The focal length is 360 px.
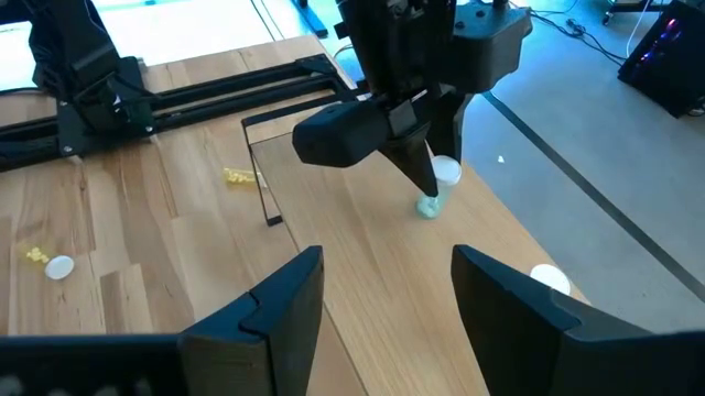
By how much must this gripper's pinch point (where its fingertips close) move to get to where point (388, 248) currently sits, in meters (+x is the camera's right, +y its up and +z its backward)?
(0.015, -0.024, -0.202)

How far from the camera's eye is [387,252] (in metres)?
0.309

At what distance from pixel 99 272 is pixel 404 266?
0.369 m

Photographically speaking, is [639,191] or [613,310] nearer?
[613,310]

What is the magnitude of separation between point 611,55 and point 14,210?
3152mm

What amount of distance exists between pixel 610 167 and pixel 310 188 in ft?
6.571

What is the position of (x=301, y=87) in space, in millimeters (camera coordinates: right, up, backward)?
(-104, 201, -637)

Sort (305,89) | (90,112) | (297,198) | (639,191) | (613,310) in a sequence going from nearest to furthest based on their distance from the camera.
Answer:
(297,198)
(90,112)
(305,89)
(613,310)
(639,191)

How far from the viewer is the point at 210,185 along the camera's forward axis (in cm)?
51.1

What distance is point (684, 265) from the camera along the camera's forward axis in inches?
59.18

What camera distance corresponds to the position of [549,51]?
2.456 m

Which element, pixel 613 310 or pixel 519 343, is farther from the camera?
pixel 613 310

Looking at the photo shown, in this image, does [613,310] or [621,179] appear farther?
[621,179]

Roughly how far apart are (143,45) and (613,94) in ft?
8.339

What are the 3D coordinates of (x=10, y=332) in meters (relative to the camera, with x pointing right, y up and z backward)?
(-0.369, -0.141, -0.374)

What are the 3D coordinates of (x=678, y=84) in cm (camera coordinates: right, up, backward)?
(187.9, 68.1, -208.0)

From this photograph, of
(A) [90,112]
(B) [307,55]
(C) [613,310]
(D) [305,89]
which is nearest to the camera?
(A) [90,112]

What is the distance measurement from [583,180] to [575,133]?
35.9 cm

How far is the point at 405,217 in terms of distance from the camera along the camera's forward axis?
0.332 m

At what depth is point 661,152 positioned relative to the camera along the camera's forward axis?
6.311 feet

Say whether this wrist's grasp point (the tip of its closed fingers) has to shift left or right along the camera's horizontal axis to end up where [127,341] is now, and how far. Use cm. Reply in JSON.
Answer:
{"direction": "left", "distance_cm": 3.4}

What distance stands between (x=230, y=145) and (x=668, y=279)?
177.1 cm

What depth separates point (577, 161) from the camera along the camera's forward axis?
1.823 metres

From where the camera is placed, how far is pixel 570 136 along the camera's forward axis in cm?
193.1

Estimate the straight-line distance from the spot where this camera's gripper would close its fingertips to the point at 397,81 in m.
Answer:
0.175

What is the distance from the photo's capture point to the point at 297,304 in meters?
0.075

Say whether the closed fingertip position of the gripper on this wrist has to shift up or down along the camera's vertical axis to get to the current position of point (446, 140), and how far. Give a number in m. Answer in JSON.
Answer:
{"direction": "up", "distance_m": 0.070}
